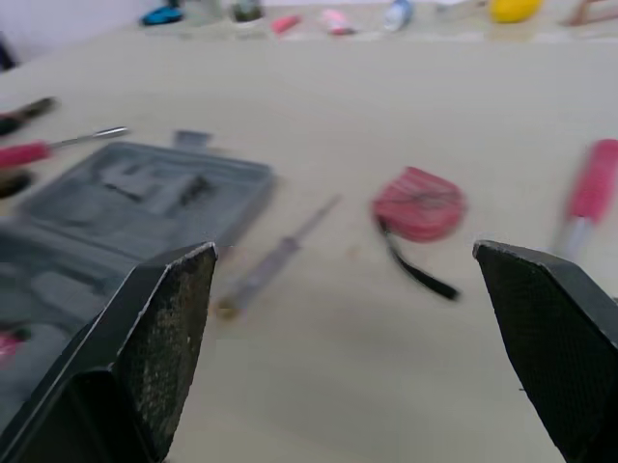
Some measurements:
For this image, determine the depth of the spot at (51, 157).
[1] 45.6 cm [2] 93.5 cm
1
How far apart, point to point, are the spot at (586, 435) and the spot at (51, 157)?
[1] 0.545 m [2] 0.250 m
1
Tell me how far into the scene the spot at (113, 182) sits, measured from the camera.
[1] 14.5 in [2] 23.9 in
1
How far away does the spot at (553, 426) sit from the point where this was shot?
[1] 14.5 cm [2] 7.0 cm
2
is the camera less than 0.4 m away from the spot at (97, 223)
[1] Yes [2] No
1
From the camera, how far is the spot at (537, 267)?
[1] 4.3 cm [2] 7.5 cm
2
